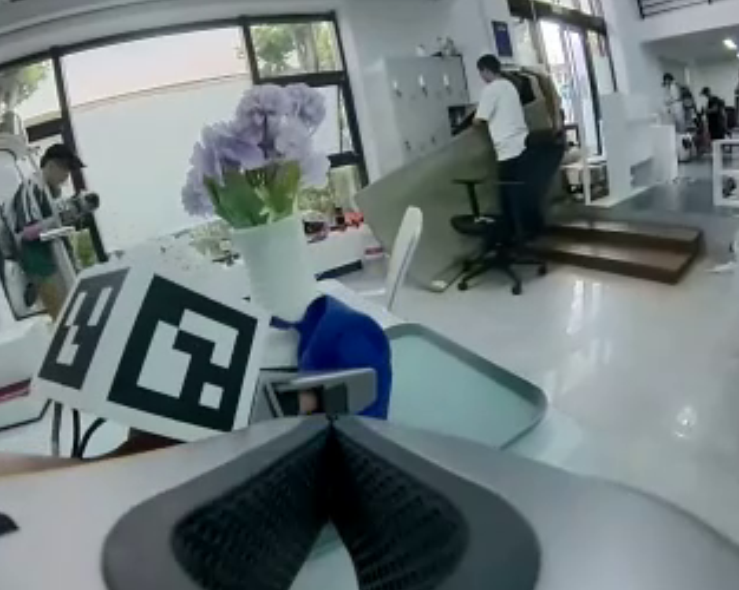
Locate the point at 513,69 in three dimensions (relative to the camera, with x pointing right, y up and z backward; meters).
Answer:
(1.696, 2.519, -3.479)

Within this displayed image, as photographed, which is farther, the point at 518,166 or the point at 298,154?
the point at 518,166

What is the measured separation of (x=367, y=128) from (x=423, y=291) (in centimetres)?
173.6

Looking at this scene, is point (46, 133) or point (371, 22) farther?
point (371, 22)

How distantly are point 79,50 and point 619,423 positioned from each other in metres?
4.298

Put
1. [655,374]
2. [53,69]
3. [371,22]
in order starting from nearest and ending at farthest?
[655,374] < [53,69] < [371,22]

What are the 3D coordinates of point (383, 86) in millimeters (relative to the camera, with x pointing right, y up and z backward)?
(142, 1749, -2701)

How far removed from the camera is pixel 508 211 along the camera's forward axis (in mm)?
2349

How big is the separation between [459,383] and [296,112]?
30.8 cm

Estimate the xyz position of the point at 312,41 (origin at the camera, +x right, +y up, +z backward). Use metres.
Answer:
(-0.524, 2.466, -2.936)

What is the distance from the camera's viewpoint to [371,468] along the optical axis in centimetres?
9.4

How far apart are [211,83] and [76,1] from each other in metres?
1.328

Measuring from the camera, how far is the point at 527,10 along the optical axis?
12.646 ft

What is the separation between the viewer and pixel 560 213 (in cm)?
290.1

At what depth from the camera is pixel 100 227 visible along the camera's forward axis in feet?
8.278

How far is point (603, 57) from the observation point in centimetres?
454.6

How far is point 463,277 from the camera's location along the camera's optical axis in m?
2.548

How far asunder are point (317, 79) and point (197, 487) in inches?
145.67

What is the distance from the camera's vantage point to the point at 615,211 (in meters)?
2.666

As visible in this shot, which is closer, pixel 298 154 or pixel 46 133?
pixel 298 154

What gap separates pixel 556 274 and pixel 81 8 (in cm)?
408.9

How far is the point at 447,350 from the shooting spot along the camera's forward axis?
43.4cm

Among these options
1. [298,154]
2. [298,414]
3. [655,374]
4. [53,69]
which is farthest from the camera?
[53,69]
